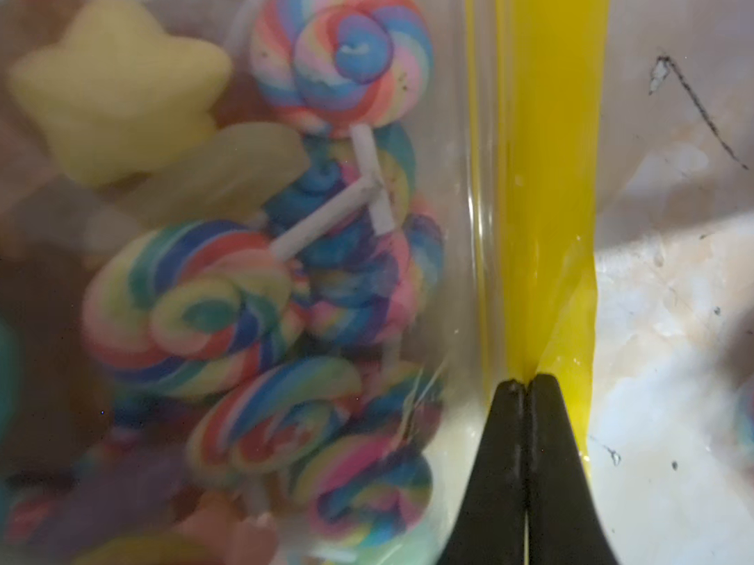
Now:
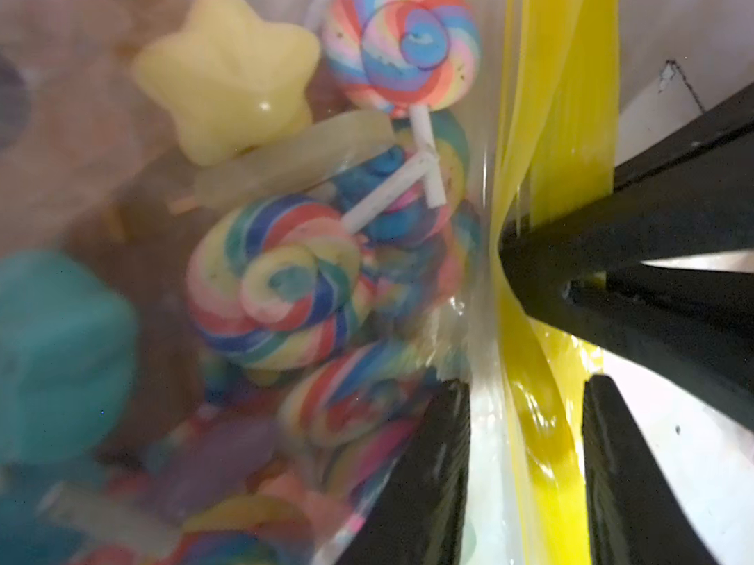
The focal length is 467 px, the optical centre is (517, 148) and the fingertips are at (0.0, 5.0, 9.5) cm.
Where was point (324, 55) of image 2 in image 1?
[242, 72]
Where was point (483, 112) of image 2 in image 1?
[437, 120]
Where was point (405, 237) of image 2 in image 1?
[347, 259]
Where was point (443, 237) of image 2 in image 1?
[394, 254]
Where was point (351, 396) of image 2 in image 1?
[265, 422]
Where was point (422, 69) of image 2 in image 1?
[361, 82]
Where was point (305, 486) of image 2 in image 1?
[243, 514]
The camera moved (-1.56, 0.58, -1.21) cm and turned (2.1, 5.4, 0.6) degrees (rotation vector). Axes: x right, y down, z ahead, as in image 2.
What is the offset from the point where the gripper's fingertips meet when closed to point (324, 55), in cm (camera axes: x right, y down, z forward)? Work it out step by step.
Same point in image 1: (242, 72)
Lens distortion: small
Corrected for the turn = (242, 72) rotated by (-2.1, -5.4, -0.6) degrees = (180, 89)
Parallax in x = 180 - 324 = -144 px
Pixels from centre = 180 - 517 = -337 px
Depth = (focal length * move right - pixels from centre * move ahead) / parallax = (467 * (-1.56) - (-337) * (-1.21)) / (-144) = (-728.52 - 407.77) / (-144) = -1136.29 / (-144) = 7.9 cm
Right of the camera = (x - centre x) * depth / focal length = (324 - 517) * 7.9 / 467 = -3.3 cm
Down from the camera = (y - centre y) * depth / focal length = (55 - 148) * 7.9 / 467 = -1.6 cm
From the fingertips = (right, down, depth) - fingertips = (-3.3, -1.6, 7.9) - (0.0, 5.0, 9.5) = (-3.3, -6.6, -1.6) cm
Between the fingers? no
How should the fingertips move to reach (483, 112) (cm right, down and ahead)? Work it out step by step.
Same point in image 1: (437, 120)
Lens distortion: small
Corrected for the turn = (437, 120) rotated by (-2.1, -5.4, -0.6) degrees = (391, 138)
Parallax in x = 391 - 483 = -92 px
Pixels from centre = 391 - 517 = -126 px
Depth = (focal length * move right - pixels from centre * move ahead) / parallax = (467 * (-1.56) - (-126) * (-1.21)) / (-92) = (-728.52 - 152.46) / (-92) = -880.98 / (-92) = 9.6 cm
Right of the camera = (x - centre x) * depth / focal length = (483 - 517) * 9.6 / 467 = -0.7 cm
Down from the camera = (y - centre y) * depth / focal length = (112 - 148) * 9.6 / 467 = -0.7 cm
From the fingertips = (right, down, depth) - fingertips = (-0.7, -0.7, 9.6) - (0.0, 5.0, 9.5) = (-0.7, -5.7, 0.1) cm
Between the fingers? no
